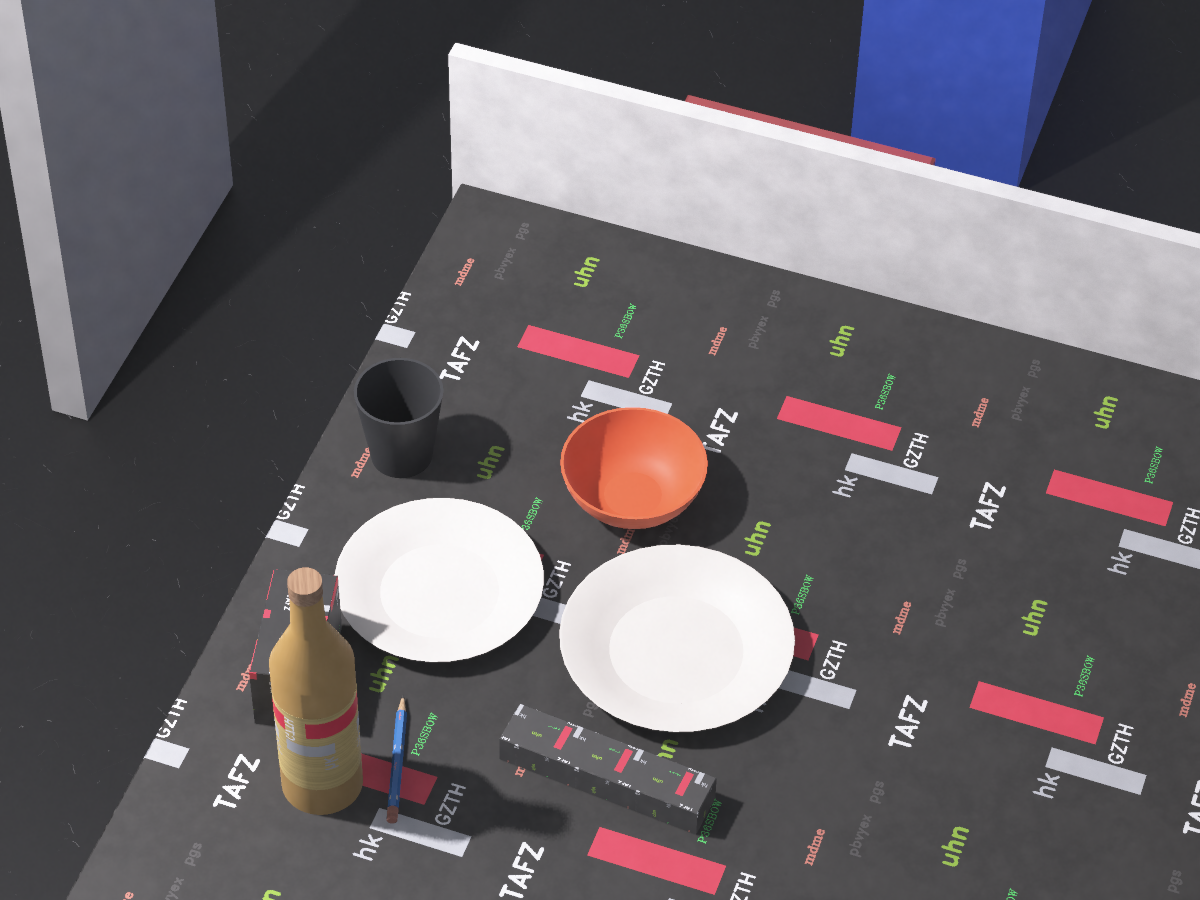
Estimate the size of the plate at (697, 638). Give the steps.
Real size: about 22.5 cm
Endpoints: (560, 638), (794, 638)
Size in the image = 794 - 560 = 234 px
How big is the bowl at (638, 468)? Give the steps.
Real size: about 14.5 cm
Endpoints: (561, 468), (706, 468)
Size in the image = 706 - 561 = 145 px
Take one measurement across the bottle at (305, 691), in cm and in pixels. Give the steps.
Real size: about 7.5 cm
Endpoints: (272, 694), (356, 688)
Size in the image = sqrt((356 - 272)^2 + (694 - 688)^2) = 84 px
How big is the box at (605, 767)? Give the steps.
Real size: about 20.6 cm
Endpoints: (505, 729), (709, 807)
Size in the image = sqrt((709 - 505)^2 + (807 - 729)^2) = 218 px
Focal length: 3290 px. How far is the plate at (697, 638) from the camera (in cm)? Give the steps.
Distance from the camera = focal length * real size / size in the image = 3290 * 22.5 / 234 = 316.3 cm
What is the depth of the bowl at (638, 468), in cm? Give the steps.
Distance from the camera = focal length * real size / size in the image = 3290 * 14.5 / 145 = 329.0 cm
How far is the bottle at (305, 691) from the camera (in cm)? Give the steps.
Distance from the camera = focal length * real size / size in the image = 3290 * 7.5 / 84 = 293.8 cm
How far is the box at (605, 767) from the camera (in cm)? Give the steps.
Distance from the camera = focal length * real size / size in the image = 3290 * 20.6 / 218 = 310.9 cm
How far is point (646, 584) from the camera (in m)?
3.219
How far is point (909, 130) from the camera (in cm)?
485.7
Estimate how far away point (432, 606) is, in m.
3.205
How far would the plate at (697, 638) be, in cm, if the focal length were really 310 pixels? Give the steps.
Distance from the camera = focal length * real size / size in the image = 310 * 22.5 / 234 = 29.8 cm
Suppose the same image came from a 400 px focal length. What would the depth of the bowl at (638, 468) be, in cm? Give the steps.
Distance from the camera = focal length * real size / size in the image = 400 * 14.5 / 145 = 40.0 cm
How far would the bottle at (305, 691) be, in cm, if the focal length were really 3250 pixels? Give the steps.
Distance from the camera = focal length * real size / size in the image = 3250 * 7.5 / 84 = 290.2 cm
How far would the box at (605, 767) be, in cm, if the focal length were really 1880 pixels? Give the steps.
Distance from the camera = focal length * real size / size in the image = 1880 * 20.6 / 218 = 177.7 cm
